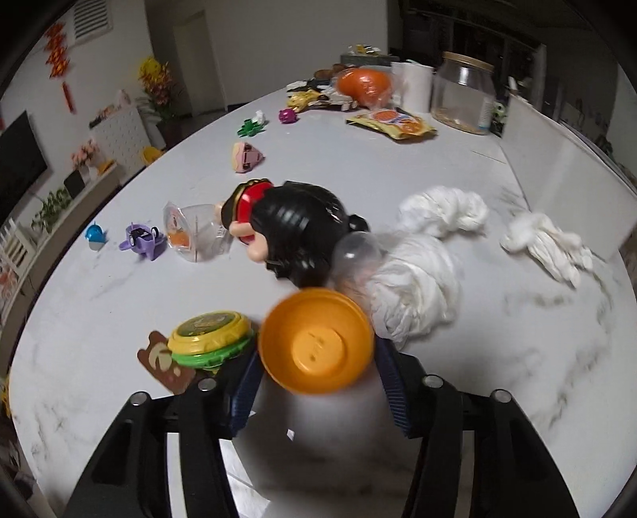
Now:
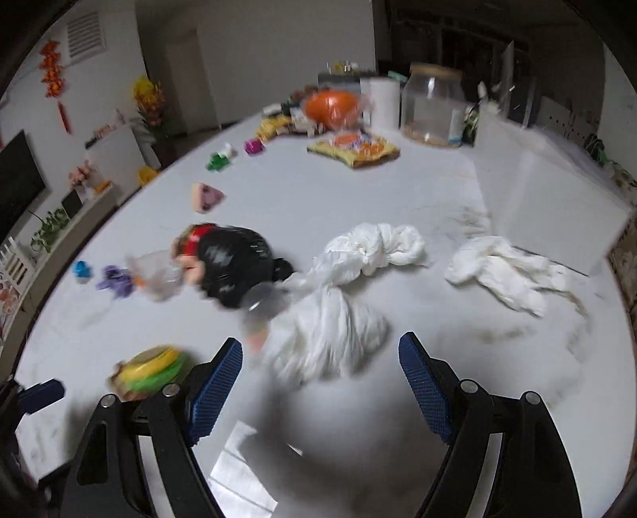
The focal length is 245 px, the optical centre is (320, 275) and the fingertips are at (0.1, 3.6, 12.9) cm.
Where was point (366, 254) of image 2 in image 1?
[444, 215]
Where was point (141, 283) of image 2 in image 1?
[177, 240]
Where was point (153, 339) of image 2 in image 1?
[198, 307]
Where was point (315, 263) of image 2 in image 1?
[402, 217]
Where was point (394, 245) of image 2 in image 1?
[466, 209]
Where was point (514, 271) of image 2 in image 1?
[556, 246]
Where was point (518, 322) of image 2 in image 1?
[561, 292]
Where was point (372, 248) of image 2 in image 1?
[450, 209]
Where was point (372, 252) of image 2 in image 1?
[450, 213]
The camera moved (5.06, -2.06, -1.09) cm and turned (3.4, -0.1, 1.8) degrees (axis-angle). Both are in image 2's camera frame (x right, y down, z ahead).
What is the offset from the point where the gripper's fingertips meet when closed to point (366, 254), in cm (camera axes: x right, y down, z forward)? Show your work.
Same point in image 1: (444, 215)
Lens distortion: too large to triangulate
Estimated depth ≈ 15.1 cm
Right of the camera = (x − centre x) × depth ÷ focal length = (366 − 320) × 15.1 ÷ 245 = 2.8 cm
Down from the camera = (y − centre y) × depth ÷ focal length = (254 − 275) × 15.1 ÷ 245 = -1.3 cm
Offset = (right, down, depth) − fingertips = (2.8, -1.3, 15.1) − (0.1, 3.6, 12.9) = (2.7, -4.9, 2.2) cm
Between the fingers? no
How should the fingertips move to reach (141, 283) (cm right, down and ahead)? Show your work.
Same point in image 1: (177, 240)
Lens distortion: too large to triangulate
Estimated depth ≈ 17.1 cm
Right of the camera ≈ -15.6 cm
Down from the camera ≈ 0.7 cm
Offset = (right, down, depth) − fingertips = (-15.6, 0.7, 17.1) − (0.1, 3.6, 12.9) = (-15.7, -2.9, 4.2) cm
Between the fingers? no
